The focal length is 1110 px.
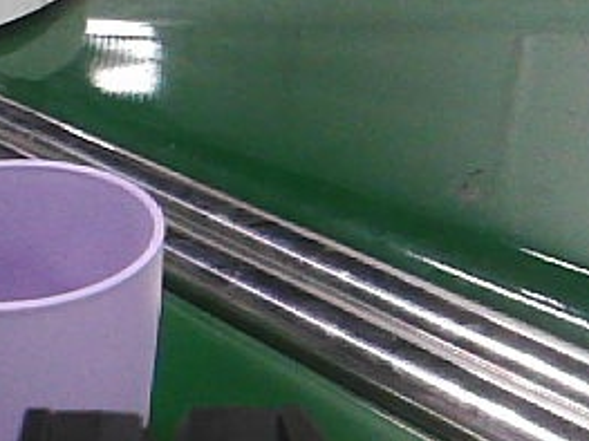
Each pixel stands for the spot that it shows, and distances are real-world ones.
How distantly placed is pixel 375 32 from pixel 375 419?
406 millimetres

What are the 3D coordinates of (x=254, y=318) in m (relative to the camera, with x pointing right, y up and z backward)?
(-0.015, -0.038, -0.428)

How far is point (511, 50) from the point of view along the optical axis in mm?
709

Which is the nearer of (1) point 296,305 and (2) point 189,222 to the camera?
(1) point 296,305

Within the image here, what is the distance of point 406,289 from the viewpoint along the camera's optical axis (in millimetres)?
450

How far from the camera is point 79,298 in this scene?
0.235 metres

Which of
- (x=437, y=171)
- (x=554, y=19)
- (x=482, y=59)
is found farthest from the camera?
(x=554, y=19)

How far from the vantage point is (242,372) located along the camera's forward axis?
0.395 meters

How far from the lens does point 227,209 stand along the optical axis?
505 mm

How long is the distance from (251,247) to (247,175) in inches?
2.76

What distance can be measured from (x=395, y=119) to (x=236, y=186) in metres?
0.118

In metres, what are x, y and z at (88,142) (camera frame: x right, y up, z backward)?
(-0.106, 0.041, -0.561)

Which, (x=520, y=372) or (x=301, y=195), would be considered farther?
(x=301, y=195)

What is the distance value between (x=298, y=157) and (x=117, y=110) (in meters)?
0.113

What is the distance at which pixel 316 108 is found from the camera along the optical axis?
0.615 m

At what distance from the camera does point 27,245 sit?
0.299 meters

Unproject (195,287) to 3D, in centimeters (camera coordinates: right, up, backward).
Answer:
(-4.0, -2.7, -44.6)

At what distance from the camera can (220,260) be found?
1.519 ft

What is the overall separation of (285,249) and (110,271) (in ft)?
0.607

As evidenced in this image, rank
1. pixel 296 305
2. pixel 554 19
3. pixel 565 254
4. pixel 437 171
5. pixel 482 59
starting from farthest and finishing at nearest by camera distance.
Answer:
pixel 554 19, pixel 482 59, pixel 437 171, pixel 565 254, pixel 296 305

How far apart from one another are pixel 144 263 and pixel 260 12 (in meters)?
0.539

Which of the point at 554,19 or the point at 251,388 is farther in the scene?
the point at 554,19

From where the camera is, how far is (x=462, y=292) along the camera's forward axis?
1.488 ft
